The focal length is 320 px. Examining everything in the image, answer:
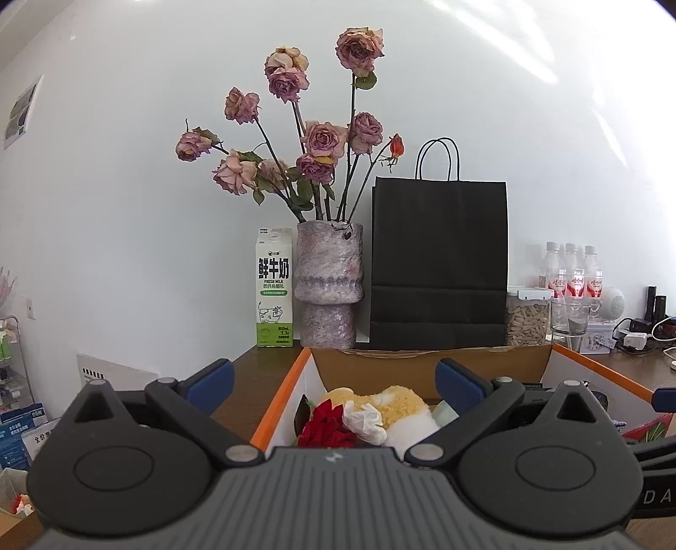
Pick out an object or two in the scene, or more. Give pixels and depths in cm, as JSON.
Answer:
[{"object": "crumpled tissue", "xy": [366, 419], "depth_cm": 20.7}, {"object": "plush toy", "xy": [389, 406], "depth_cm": 24.6}]

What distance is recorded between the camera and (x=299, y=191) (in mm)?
584

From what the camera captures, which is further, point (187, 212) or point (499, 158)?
point (187, 212)

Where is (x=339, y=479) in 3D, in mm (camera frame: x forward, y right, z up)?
(51, 1, -37)

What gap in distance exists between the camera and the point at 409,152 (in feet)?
2.065

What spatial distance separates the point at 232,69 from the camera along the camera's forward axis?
2.175 feet

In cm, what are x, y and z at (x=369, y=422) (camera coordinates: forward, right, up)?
(20.7, 2.4, -9.9)

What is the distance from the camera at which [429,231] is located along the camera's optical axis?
545 mm

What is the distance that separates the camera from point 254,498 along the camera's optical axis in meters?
0.045

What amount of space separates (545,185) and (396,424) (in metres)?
0.665

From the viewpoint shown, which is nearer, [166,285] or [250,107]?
[250,107]

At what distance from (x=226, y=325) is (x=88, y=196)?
656 mm

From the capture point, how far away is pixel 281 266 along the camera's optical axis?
596mm

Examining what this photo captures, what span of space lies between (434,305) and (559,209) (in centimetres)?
41.3

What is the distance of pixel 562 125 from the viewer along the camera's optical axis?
569 mm

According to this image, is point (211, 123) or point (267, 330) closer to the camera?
point (267, 330)

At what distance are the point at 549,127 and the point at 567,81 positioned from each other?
19.8 cm

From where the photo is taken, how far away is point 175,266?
0.728 metres
